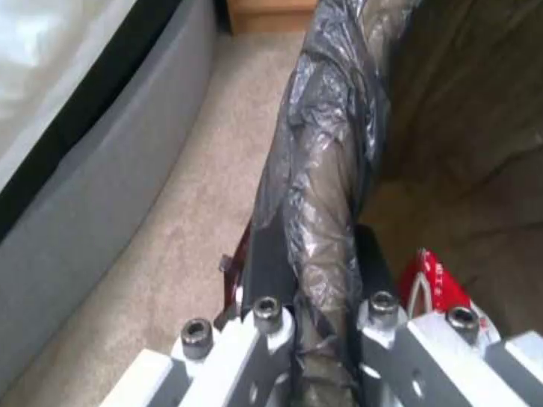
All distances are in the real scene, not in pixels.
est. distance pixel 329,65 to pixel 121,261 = 71.4 centimetres.
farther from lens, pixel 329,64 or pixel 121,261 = Pixel 121,261.
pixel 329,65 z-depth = 13.2 centimetres.
